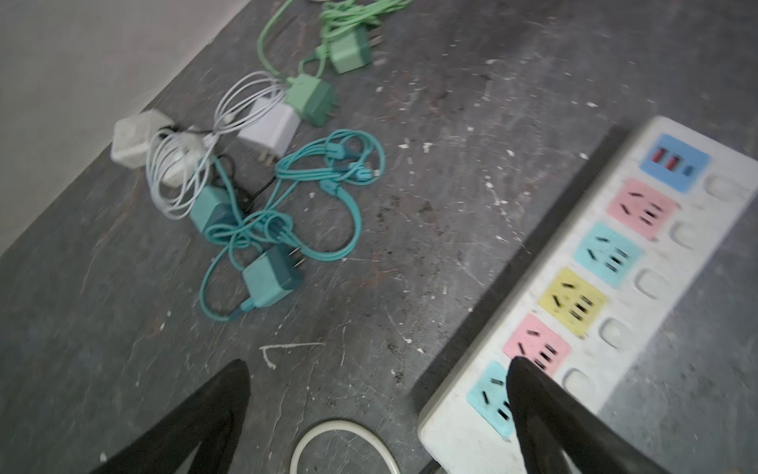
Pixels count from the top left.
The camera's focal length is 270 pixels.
Q1. Counting objects from the left edge of the photo, would the teal plug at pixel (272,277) be counted before the white power strip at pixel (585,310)?
A1. yes

Q2. In a horizontally mirrored copy of this shot, the white power strip sits on which side of the teal plug, left or right?
A2. left

